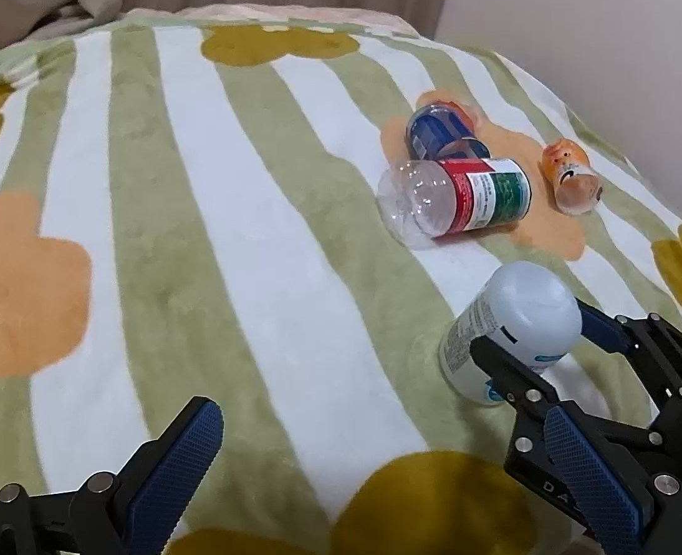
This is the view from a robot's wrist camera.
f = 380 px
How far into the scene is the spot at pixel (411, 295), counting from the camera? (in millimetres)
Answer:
Seen from the camera, the spot at pixel (411, 295) lies at a depth of 274 mm.
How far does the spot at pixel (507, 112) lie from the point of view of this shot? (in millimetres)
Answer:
Looking through the camera, the spot at pixel (507, 112) is about 506 mm away.
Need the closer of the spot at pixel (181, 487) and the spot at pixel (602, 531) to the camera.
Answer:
Between the spot at pixel (181, 487) and the spot at pixel (602, 531), the one that comes first in depth is the spot at pixel (602, 531).
